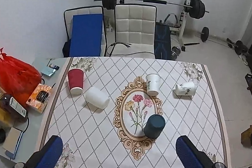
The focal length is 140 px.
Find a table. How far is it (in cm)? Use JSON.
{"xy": [94, 164], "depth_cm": 49.2}
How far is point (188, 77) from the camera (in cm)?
71.2
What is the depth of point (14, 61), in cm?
55.1
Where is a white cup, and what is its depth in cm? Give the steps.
Pixel: (97, 98)
Edges: (86, 92), (107, 103)
Span in pixels = √((107 − 86)² + (103 − 92)²) = 24 px
Actual span ≈ 10.6 cm
Distance = focal length × actual span / span in pixels = 140 × 10.6 / 24 = 61.8 cm
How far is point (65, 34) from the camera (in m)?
1.280
